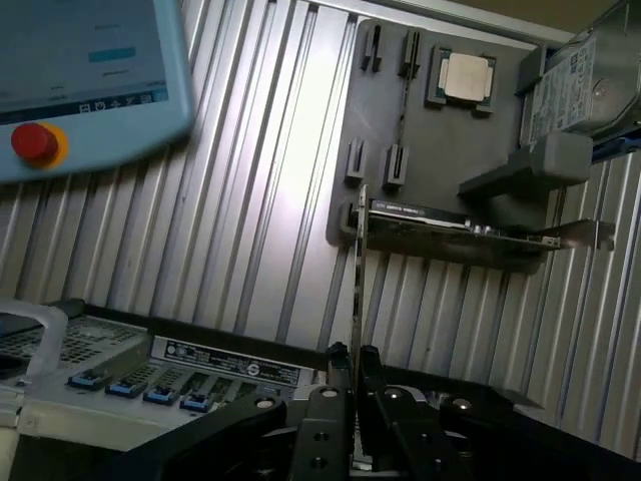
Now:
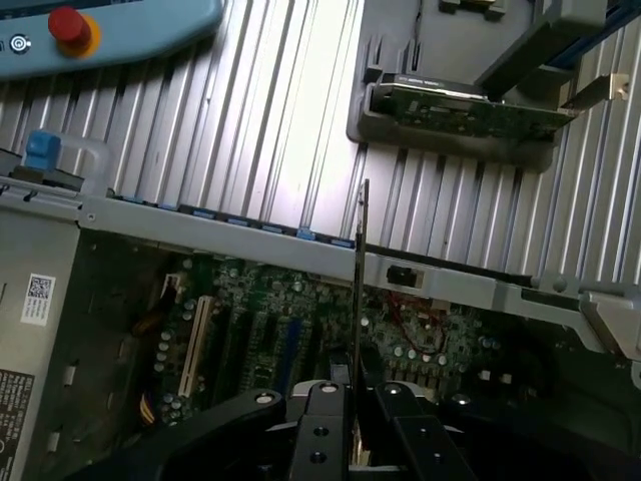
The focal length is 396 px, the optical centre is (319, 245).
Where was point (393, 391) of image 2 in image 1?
on the gripper
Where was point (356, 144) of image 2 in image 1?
[336, 248]
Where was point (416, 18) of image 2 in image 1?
[399, 119]
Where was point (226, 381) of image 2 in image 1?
out of view
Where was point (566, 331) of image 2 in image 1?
out of view
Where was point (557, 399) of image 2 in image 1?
out of view
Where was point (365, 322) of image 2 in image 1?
hidden
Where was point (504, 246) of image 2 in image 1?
[488, 352]
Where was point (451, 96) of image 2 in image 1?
[431, 225]
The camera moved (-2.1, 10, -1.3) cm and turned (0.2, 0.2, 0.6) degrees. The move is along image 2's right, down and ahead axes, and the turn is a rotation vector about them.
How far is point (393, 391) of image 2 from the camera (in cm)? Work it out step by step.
In image 1: it moves with the camera, so can't triangulate
Depth ≈ 11.1 cm
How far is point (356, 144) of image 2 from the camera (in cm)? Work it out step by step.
In image 1: (336, 248)
Lens distortion: small
With the camera's turn undone = (336, 248) rotated by (-0.2, -0.2, -0.6) degrees = (335, 249)
Disparity in y = 249 - 144 = 105 px
Pixels from centre = 249 - 245 = 4 px
Depth = (focal length * move down - pixels from centre * move ahead) / disparity = (396 * 10 - 4 * (-1.3)) / 105 = (3960 - (-5.2)) / 105 = 3965.2 / 105 = 37.8 cm
